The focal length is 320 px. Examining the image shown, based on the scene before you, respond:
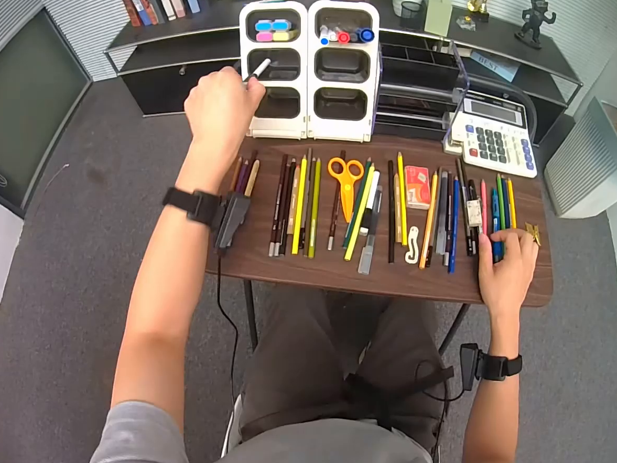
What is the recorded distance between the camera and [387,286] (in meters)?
0.435

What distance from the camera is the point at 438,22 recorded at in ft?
3.120

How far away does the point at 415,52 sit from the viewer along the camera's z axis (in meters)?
1.340

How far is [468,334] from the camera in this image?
1063mm

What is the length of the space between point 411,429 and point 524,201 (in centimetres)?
44.2

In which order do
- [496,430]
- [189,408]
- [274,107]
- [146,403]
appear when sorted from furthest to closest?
[189,408], [274,107], [496,430], [146,403]

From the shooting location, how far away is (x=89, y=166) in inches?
57.77

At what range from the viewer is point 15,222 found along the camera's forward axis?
1.312 metres

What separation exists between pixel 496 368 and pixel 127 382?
0.453 m

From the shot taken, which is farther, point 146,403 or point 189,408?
point 189,408

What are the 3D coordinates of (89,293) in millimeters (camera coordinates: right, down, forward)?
(-972, 266, 1175)

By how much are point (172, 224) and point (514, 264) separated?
0.438 meters

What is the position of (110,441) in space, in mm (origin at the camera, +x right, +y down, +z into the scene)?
(-160, 171, 183)

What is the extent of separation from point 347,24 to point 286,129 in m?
0.230

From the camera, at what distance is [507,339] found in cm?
36.9

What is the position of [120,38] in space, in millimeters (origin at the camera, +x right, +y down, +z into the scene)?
(-849, -915, 1103)

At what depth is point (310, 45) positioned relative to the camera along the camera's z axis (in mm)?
421

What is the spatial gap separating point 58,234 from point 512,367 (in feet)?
6.016

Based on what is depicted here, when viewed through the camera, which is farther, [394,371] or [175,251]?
[394,371]

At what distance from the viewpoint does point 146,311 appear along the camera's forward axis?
297mm

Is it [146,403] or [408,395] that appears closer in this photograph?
[146,403]

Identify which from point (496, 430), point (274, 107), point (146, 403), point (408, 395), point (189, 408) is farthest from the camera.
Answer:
point (189, 408)

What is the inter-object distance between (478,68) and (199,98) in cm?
137.3
